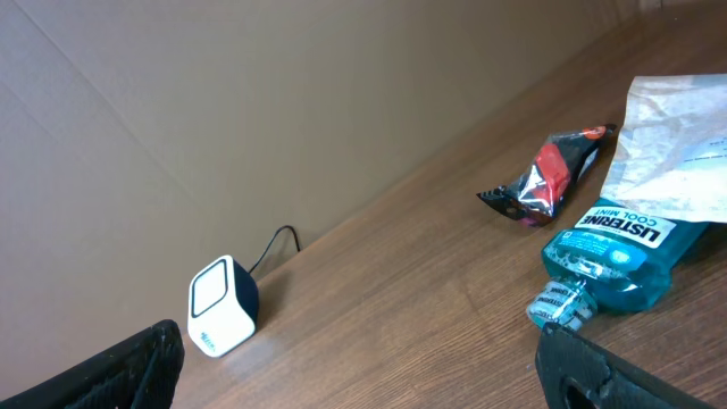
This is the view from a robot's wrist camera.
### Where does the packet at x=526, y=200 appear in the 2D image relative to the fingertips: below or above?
above

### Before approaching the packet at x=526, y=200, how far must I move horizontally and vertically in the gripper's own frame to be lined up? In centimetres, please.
right: 16.5 centimetres and down: 7.9 centimetres

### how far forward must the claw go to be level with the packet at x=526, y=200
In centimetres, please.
~26.5 centimetres

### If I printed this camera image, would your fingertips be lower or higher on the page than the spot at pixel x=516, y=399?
higher

